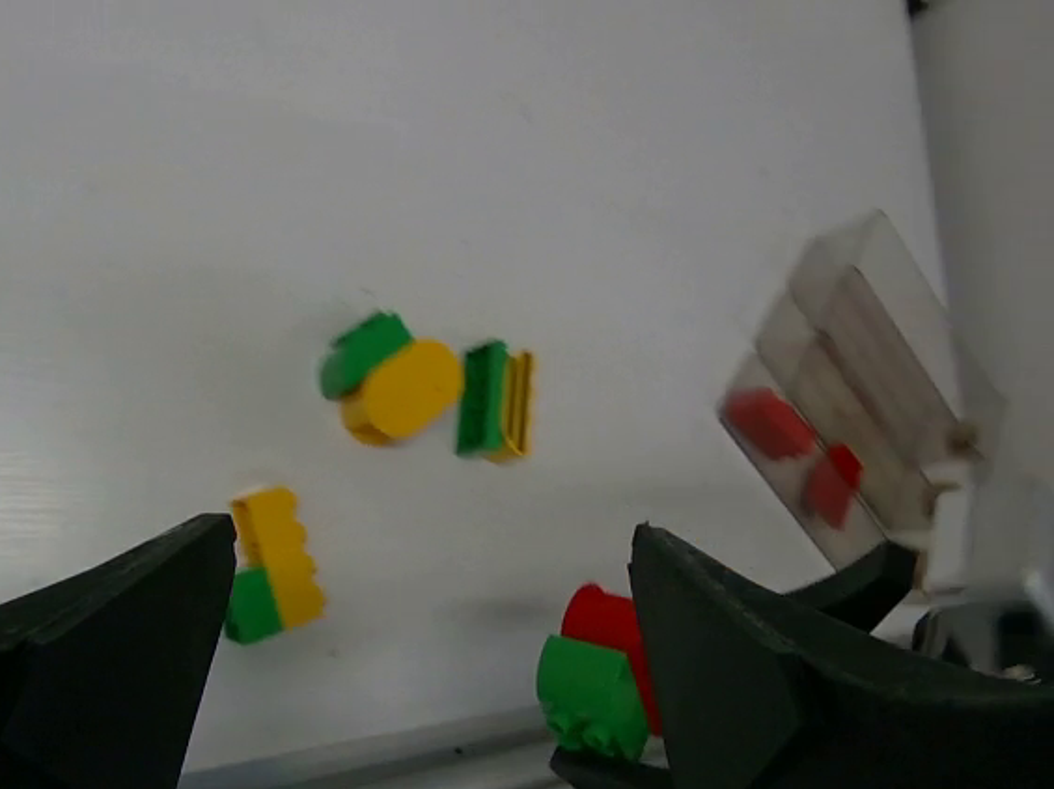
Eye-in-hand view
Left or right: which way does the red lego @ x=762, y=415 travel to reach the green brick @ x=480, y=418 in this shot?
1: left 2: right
1

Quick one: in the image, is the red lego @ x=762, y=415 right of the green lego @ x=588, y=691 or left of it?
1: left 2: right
2

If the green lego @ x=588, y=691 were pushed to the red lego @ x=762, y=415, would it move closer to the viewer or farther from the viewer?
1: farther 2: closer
1

